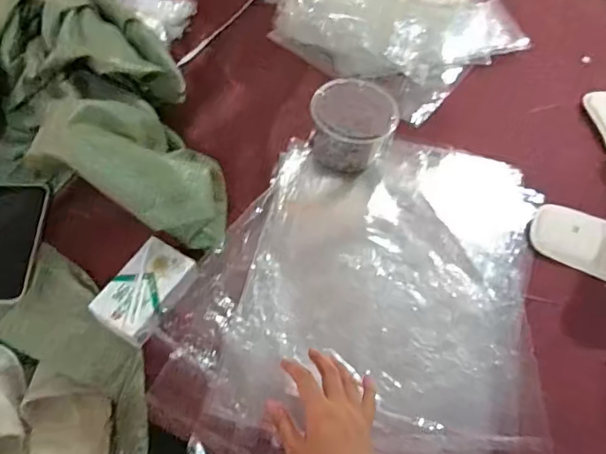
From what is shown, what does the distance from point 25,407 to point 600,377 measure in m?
0.642

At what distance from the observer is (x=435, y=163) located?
2.297 ft

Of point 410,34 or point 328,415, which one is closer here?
point 328,415

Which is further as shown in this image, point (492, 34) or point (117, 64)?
point (492, 34)

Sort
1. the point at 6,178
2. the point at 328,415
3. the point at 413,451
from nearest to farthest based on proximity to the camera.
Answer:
the point at 328,415
the point at 413,451
the point at 6,178

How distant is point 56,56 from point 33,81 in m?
0.053

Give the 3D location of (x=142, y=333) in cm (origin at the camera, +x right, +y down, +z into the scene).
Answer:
(-17.2, 11.4, 54.6)

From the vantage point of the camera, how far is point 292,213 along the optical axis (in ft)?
2.134

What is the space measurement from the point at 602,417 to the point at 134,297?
20.58 inches

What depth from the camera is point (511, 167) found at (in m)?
0.704

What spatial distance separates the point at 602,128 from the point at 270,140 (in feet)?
1.577

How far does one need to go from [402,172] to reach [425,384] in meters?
0.282

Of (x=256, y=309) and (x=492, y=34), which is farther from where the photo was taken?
(x=492, y=34)

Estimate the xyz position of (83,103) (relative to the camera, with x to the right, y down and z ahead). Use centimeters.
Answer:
(-23.8, -13.4, 55.1)

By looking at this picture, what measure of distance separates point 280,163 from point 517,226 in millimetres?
321

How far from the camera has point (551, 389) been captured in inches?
22.14

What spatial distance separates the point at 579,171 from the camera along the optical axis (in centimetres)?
71.1

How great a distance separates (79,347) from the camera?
0.562m

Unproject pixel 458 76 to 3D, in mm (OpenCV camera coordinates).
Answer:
(239, -231, 783)

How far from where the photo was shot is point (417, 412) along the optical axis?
1.773ft

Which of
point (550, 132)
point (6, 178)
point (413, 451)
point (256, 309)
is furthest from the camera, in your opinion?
point (550, 132)

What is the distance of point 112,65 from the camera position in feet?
1.932

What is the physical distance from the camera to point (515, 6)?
90.1 cm
